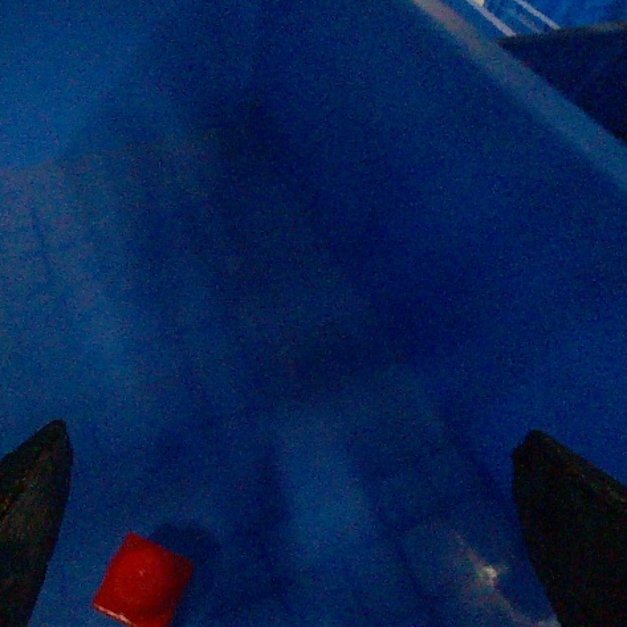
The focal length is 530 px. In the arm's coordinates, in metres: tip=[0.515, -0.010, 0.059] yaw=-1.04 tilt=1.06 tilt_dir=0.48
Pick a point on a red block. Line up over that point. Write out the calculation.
Red block: at (145, 578)
Where the gripper would land: (233, 551)
Gap right in the image ≈ -0.037 m
Gap up in the image ≈ -0.017 m
Image right, in the arm's axes = (cos(yaw), sin(yaw)) = (cos(-1.04), sin(-1.04)) = (0.506, -0.862)
Image up, in the arm's axes = (-sin(yaw), cos(yaw)) = (0.862, 0.506)
Move = gap right × image right + gap up × image up = -0.037 × (0.506, -0.862) + (-0.017) × (0.862, 0.506) = (-0.033, 0.023) m
Goal = tip + move = (0.515, -0.010) + (-0.033, 0.023) = (0.482, 0.013) m
Length of the move = √((-0.033)² + 0.023²) = 0.040 m
Lined up before the move (within 0.02 m)? 0.040 ≥ 0.02, so no
